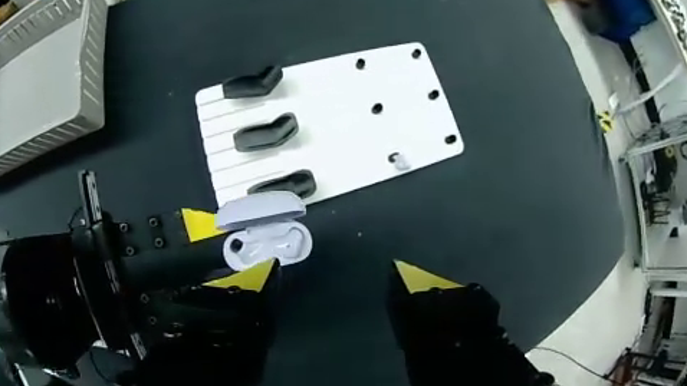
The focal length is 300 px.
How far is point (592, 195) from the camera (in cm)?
40.1
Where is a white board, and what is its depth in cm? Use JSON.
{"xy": [358, 96], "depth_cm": 35.5}
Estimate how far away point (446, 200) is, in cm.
35.4
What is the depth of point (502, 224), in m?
0.360
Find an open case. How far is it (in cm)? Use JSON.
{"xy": [265, 230], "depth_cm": 15.7}
